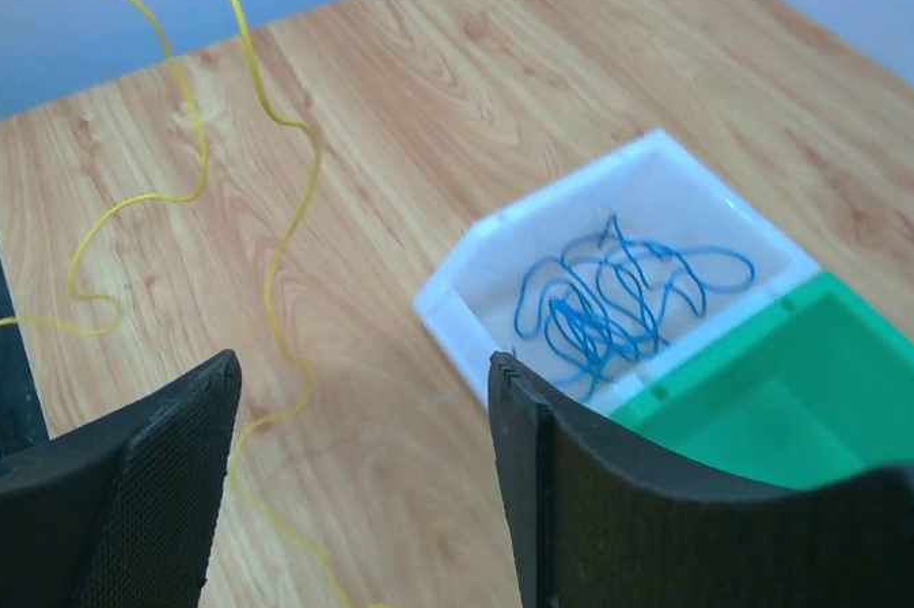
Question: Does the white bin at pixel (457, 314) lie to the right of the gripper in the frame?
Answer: yep

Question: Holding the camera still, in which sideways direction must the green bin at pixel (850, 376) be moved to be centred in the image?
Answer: left

